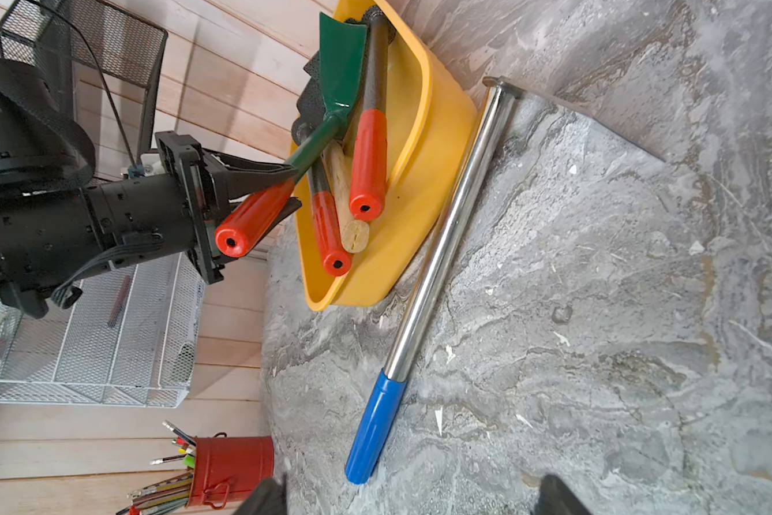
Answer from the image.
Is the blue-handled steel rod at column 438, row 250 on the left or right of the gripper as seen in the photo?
right

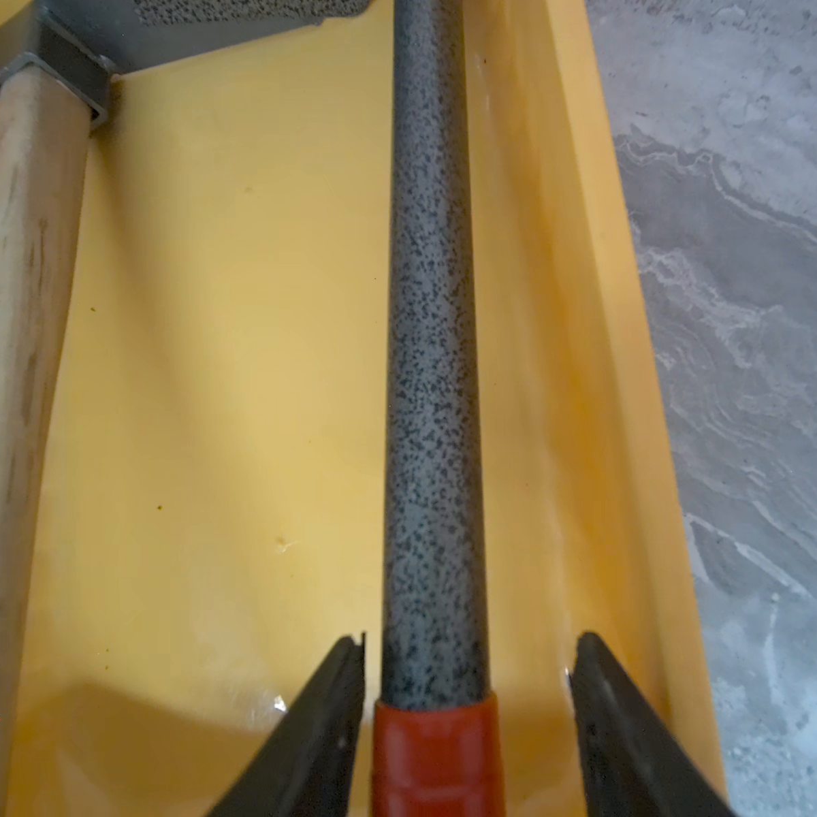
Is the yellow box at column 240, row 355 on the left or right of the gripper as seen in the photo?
left

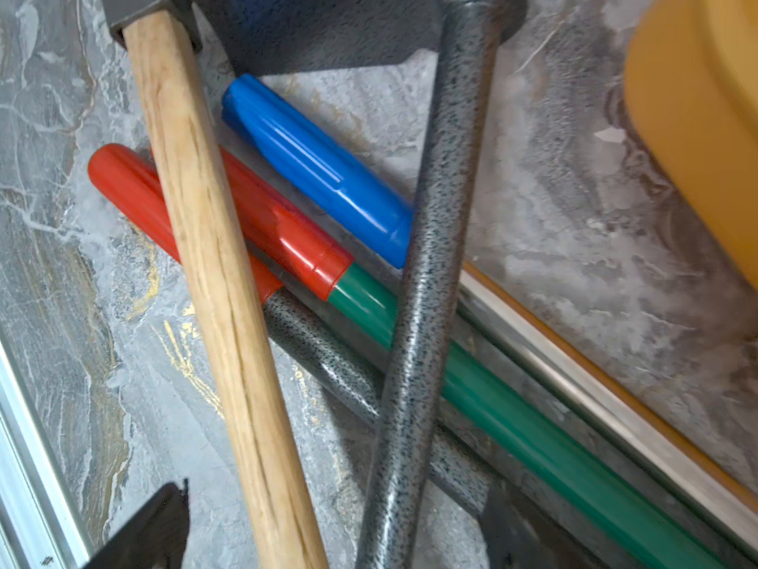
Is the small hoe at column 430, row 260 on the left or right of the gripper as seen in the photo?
right

